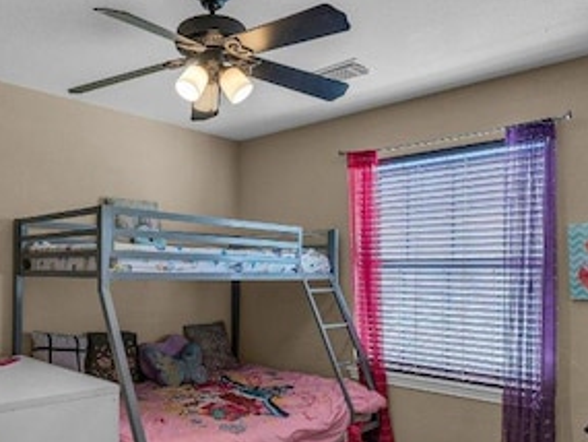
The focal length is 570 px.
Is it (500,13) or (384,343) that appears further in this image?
(384,343)

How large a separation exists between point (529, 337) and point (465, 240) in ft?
2.33

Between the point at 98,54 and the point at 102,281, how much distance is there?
129 centimetres

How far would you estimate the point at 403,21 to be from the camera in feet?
9.59

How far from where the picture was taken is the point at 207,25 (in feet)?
7.25

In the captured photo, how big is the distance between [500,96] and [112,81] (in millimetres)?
2375

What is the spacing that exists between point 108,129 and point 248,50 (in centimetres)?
214

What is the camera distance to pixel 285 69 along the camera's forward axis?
2.50 m

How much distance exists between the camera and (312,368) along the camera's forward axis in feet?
14.7

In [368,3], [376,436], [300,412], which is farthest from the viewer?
[376,436]

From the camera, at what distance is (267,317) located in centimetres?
479

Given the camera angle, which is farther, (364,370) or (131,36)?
(364,370)

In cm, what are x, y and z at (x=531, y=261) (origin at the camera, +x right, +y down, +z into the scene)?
(133, 25, 349)

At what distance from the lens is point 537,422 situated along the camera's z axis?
3.38 metres

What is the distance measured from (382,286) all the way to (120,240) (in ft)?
6.65

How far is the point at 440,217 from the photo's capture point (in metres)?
3.94

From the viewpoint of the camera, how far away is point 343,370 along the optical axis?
4227mm

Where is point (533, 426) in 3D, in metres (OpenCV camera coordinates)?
(1.34, 1.19, 3.38)

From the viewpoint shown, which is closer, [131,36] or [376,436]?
[131,36]

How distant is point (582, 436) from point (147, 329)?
2.91 meters

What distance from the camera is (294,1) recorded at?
2.62 metres

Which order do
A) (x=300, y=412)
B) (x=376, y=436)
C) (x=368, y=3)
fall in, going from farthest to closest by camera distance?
(x=376, y=436)
(x=300, y=412)
(x=368, y=3)

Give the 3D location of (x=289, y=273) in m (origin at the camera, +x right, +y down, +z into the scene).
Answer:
(-0.05, 0.36, 3.76)
